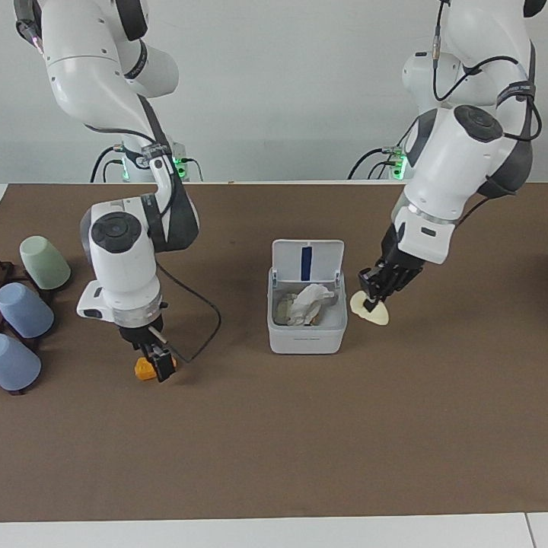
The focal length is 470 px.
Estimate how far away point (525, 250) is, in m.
1.125
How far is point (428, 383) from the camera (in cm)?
92.5
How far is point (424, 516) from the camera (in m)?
0.786
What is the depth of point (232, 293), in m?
1.042
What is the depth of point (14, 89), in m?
1.670
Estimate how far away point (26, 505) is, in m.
0.781
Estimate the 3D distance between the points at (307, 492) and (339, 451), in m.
0.091
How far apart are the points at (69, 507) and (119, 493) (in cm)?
8.2
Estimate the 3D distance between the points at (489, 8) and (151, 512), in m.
0.955
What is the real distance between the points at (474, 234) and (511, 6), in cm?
55.9
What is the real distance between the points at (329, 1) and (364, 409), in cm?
126.5
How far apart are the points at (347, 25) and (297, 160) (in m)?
0.593
